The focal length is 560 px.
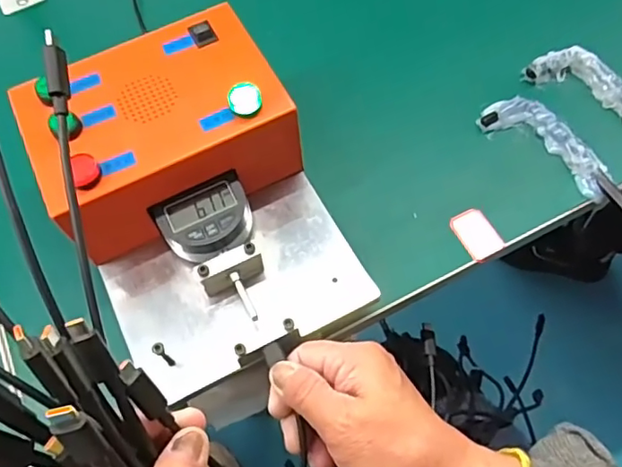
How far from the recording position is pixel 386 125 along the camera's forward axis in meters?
0.45

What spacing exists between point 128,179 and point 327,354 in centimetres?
14.7

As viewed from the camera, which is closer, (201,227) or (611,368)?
(201,227)

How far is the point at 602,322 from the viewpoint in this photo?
1.25m

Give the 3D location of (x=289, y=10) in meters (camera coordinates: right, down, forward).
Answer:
(-0.020, -0.200, 0.500)

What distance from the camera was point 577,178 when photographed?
40.0 cm

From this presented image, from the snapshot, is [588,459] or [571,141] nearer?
[588,459]

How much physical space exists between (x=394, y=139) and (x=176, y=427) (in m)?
0.28

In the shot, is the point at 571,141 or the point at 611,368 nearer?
the point at 571,141

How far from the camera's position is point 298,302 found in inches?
13.43

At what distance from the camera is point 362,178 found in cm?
42.5

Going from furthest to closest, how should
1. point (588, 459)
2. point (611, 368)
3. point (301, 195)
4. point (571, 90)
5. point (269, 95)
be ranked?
1. point (611, 368)
2. point (571, 90)
3. point (301, 195)
4. point (269, 95)
5. point (588, 459)

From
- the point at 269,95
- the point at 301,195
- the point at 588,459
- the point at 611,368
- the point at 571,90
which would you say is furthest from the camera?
the point at 611,368

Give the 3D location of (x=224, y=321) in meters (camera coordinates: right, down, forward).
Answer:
(-0.052, 0.053, 0.340)

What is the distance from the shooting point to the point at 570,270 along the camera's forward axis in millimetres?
1123

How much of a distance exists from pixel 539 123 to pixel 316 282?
21.1cm

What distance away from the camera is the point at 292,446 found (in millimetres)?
298

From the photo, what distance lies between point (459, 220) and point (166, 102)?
20.8 centimetres

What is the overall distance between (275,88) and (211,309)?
14.0 centimetres

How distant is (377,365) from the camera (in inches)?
11.24

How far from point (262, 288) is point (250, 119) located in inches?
4.03

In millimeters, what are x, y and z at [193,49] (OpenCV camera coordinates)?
(-75, -117, 354)

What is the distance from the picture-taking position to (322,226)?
0.37 metres
